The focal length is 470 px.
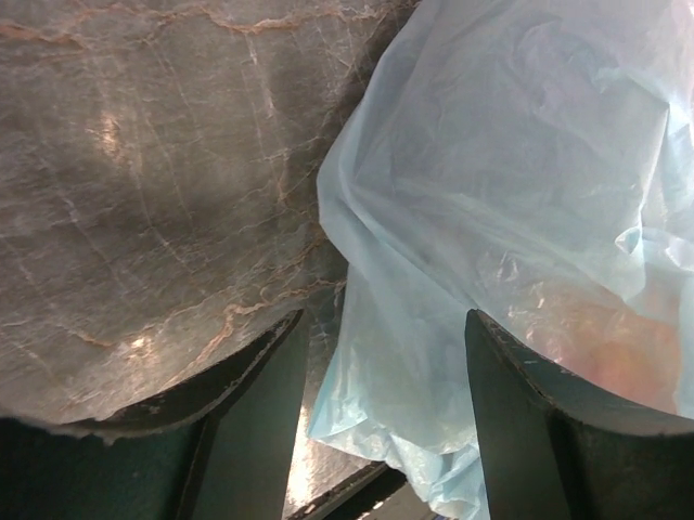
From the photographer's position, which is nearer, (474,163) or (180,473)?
(180,473)

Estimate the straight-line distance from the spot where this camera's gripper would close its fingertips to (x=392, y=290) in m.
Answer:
0.012

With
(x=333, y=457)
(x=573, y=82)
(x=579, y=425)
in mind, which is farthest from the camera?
(x=333, y=457)

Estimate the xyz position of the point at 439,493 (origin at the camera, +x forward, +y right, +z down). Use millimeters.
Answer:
(168, 34, 86)

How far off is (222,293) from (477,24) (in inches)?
4.75

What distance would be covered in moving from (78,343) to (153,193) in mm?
46

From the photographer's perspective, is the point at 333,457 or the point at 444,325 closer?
the point at 444,325

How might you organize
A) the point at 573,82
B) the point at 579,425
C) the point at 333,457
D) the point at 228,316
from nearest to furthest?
the point at 579,425, the point at 573,82, the point at 228,316, the point at 333,457

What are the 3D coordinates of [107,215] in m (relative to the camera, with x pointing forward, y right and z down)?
(0.130, -0.063, -0.012)

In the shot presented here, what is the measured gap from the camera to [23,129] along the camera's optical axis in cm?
11.3

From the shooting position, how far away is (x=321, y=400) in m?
0.174

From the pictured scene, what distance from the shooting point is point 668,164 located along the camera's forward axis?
5.14 inches

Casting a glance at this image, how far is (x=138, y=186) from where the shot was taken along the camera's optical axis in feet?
0.435

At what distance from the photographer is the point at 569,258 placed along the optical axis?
0.449 ft

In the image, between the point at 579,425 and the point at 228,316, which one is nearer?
the point at 579,425

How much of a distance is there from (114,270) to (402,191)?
3.47 inches

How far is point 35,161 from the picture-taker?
116 millimetres

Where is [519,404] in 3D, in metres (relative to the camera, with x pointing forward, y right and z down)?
(0.083, 0.032, 0.027)

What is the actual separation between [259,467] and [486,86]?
4.90 inches

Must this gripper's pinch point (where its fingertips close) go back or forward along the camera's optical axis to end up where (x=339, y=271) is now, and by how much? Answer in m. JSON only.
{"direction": "forward", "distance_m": 0.044}

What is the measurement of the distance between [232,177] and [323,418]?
0.297 ft

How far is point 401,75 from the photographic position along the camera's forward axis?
16.1 centimetres

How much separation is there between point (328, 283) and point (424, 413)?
6.4cm

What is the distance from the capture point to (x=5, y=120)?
11.1 centimetres

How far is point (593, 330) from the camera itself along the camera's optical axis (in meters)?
0.142

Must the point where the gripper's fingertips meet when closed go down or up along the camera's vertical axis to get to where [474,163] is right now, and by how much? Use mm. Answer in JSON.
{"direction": "up", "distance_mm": 50}

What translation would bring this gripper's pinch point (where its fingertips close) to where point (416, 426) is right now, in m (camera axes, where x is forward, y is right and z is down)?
(0.007, 0.011, 0.037)
